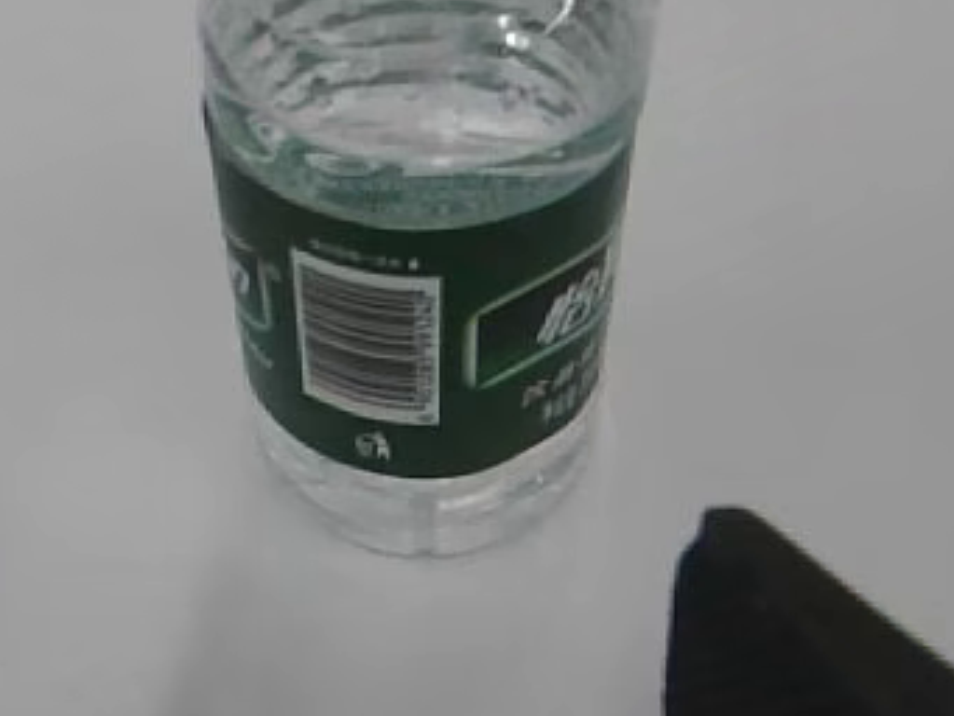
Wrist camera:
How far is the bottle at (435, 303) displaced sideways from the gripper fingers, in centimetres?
Right by 1.7 cm
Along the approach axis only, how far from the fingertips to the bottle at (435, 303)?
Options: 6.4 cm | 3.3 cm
6.4 cm
